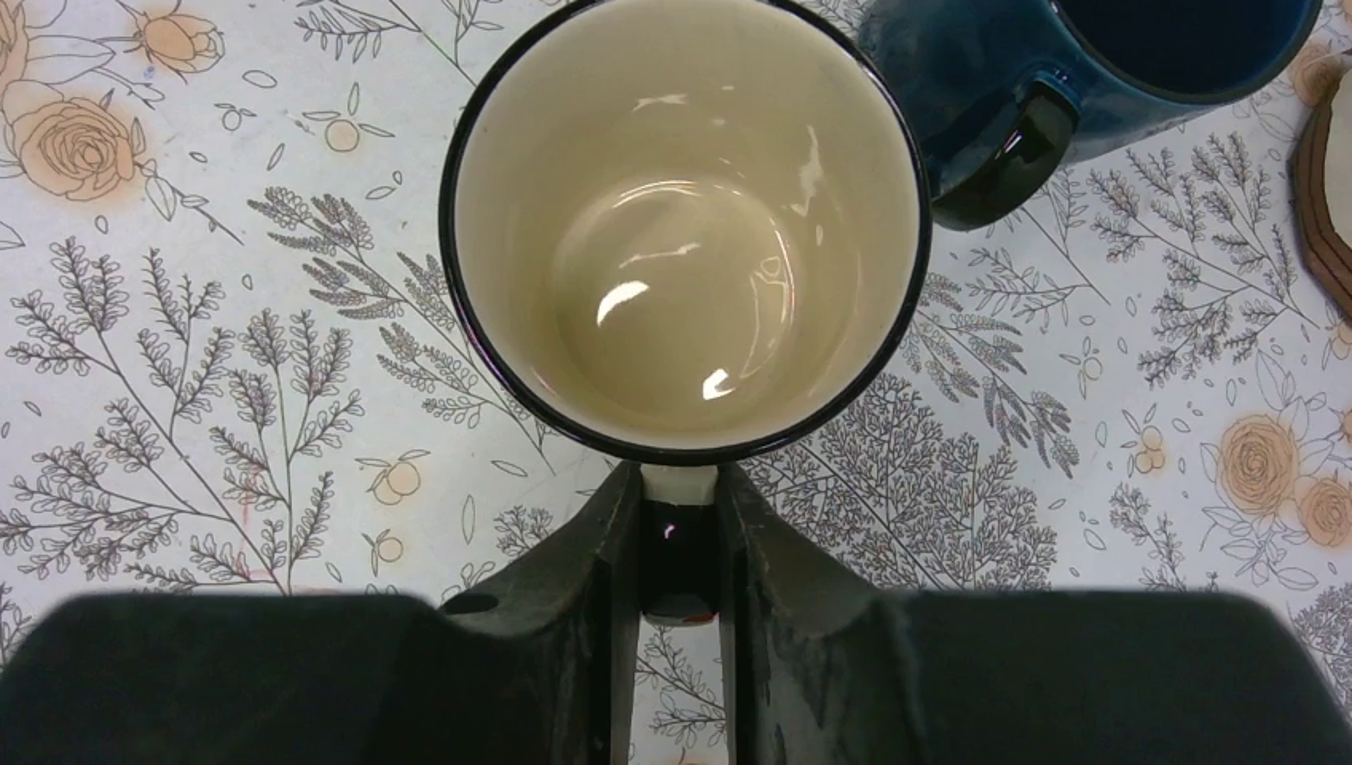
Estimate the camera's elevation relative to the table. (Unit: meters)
0.210 metres
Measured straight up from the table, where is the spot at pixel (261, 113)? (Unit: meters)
0.000 metres
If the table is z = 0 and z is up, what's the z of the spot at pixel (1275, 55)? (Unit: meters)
0.084 metres
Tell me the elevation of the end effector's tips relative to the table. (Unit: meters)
0.064 metres
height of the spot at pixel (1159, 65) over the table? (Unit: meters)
0.051 metres
